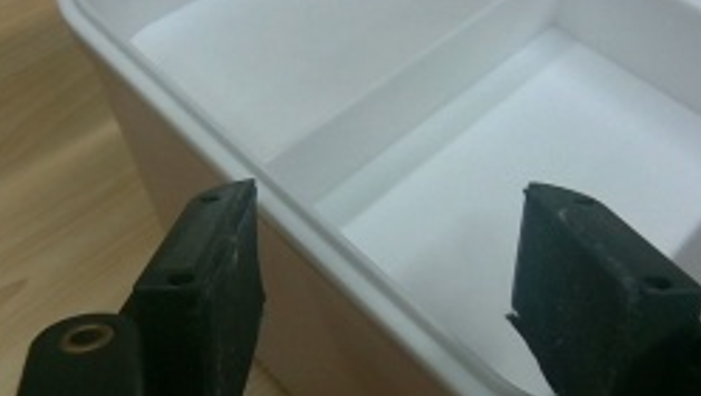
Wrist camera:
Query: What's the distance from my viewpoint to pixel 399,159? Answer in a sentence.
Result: The camera sees pixel 399,159 at a depth of 16.5 centimetres.
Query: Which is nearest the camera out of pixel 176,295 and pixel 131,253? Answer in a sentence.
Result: Of the two, pixel 176,295 and pixel 131,253, the one nearest the camera is pixel 176,295.
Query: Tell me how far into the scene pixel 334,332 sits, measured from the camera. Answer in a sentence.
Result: From where the picture was taken, pixel 334,332 is about 10.9 centimetres away.
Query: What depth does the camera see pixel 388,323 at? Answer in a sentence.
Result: Along the camera's viewing axis, pixel 388,323 is 8.6 centimetres out.
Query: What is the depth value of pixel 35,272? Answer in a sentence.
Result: In this image, the depth of pixel 35,272 is roughly 23.4 centimetres.
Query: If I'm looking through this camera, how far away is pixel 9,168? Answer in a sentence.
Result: The estimated depth of pixel 9,168 from the camera is 26.3 centimetres.
